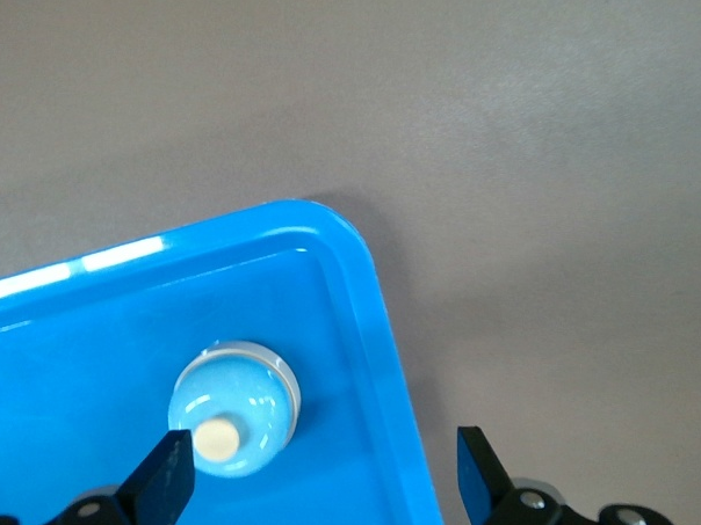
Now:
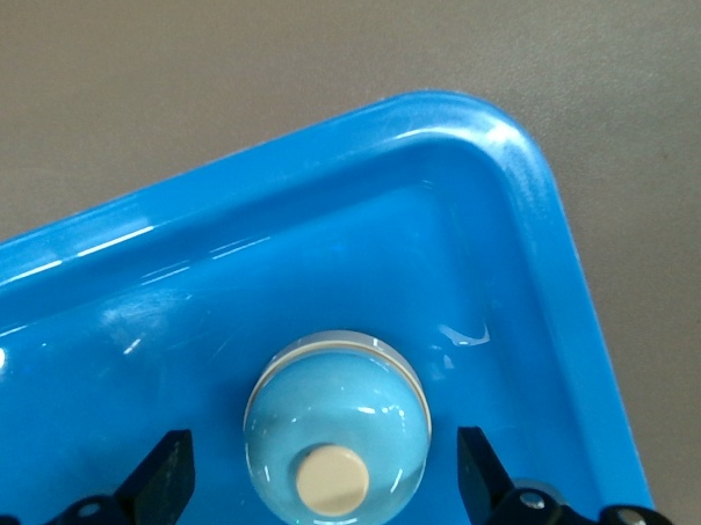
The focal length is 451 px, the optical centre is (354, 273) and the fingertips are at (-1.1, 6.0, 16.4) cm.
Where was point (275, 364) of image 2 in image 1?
[197, 360]
